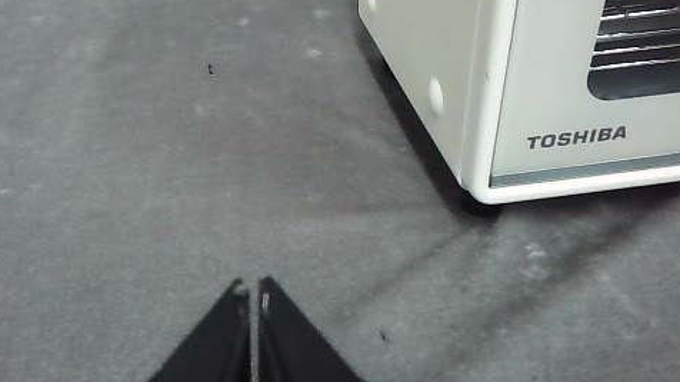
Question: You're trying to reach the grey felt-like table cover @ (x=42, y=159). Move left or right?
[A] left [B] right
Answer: A

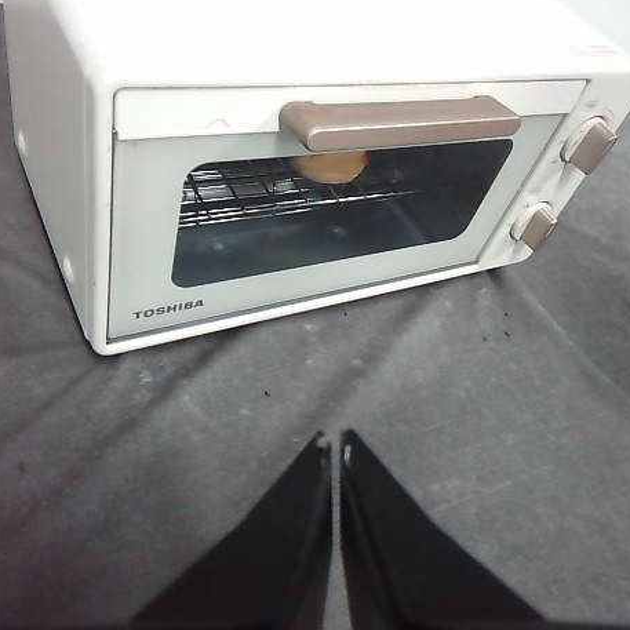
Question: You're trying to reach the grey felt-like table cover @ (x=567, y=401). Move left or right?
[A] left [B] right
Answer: B

